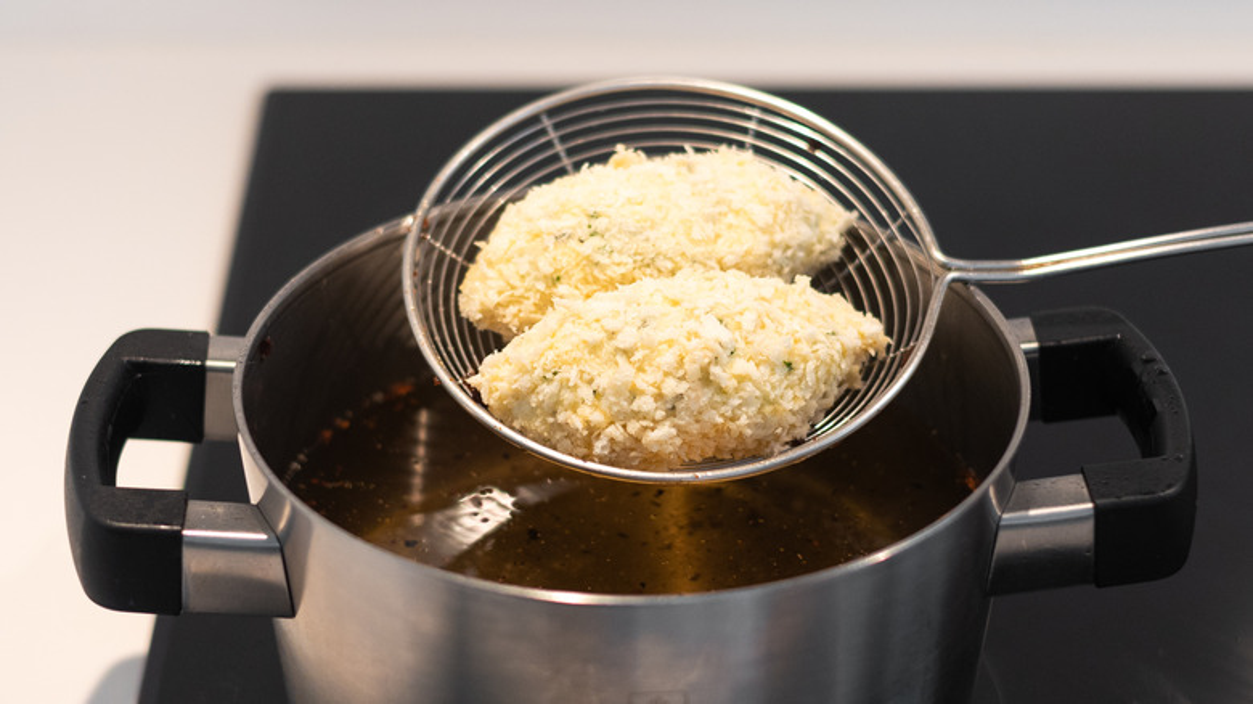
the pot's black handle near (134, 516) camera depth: 524 millimeters
